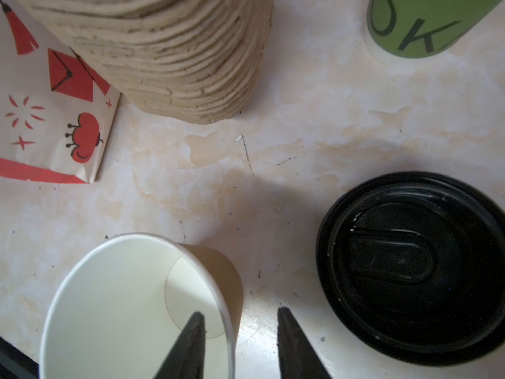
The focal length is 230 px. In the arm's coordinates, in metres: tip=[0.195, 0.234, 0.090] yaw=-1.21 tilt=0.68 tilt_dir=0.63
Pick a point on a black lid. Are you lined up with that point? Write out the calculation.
Black lid: at (422, 269)
Spot straight below the gripper: (264, 286)
Error right in the image ≈ 0.098 m
Error up in the image ≈ 0.016 m
Image right, in the arm's axes = (cos(yaw), sin(yaw)) = (cos(-1.21), sin(-1.21)) = (0.353, -0.936)
Image up, in the arm's axes = (-sin(yaw), cos(yaw)) = (0.936, 0.353)
Move = error right × image right + error up × image up = 0.098 × (0.353, -0.936) + 0.016 × (0.936, 0.353) = (0.050, -0.086) m
New position = tip + move = (0.195, 0.234) + (0.050, -0.086) = (0.245, 0.148) m
Length of the move = √(0.050² + (-0.086)²) = 0.099 m
Lined up (within 0.02 m)? 0.099 ≥ 0.02, so no
